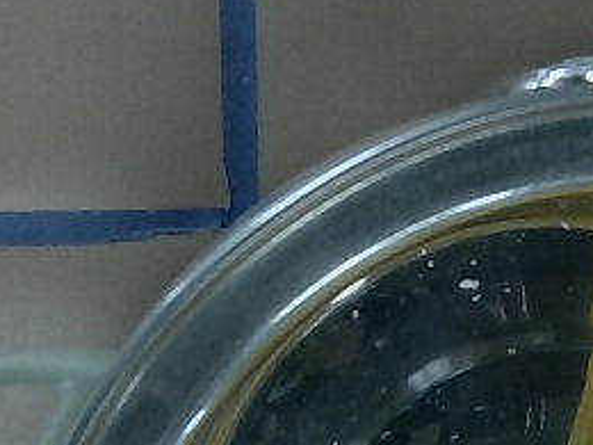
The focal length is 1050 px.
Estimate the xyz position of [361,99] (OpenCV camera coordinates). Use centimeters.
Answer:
(2.0, -3.7, 32.3)

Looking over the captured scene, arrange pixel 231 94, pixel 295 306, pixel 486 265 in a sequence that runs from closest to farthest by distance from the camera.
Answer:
pixel 295 306 < pixel 486 265 < pixel 231 94

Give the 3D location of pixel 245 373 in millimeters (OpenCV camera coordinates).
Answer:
(-10, 29, 203)

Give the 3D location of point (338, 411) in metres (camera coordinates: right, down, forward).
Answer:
(0.011, 0.051, 0.282)

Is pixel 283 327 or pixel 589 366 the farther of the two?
pixel 589 366

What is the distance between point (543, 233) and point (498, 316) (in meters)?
0.026

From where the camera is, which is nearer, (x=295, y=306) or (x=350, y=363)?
(x=295, y=306)

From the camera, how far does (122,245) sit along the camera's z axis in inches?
12.86

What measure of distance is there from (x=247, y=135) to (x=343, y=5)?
4.8cm

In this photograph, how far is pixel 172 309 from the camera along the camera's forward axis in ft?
0.668

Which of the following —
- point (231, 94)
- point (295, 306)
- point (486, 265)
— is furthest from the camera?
point (231, 94)

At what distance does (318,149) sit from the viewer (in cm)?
32.4

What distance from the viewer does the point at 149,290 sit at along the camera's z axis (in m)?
0.327

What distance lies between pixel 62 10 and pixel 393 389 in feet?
0.479

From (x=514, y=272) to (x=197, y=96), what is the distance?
4.36 inches

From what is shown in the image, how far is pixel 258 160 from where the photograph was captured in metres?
0.324

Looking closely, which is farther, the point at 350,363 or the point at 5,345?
the point at 5,345

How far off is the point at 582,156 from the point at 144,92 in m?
0.162

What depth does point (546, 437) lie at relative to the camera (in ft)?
0.931

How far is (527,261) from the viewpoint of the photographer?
0.274 meters

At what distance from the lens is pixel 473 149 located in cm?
19.6

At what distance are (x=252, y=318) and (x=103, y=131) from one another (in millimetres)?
142

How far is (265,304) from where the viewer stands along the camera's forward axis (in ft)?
0.656
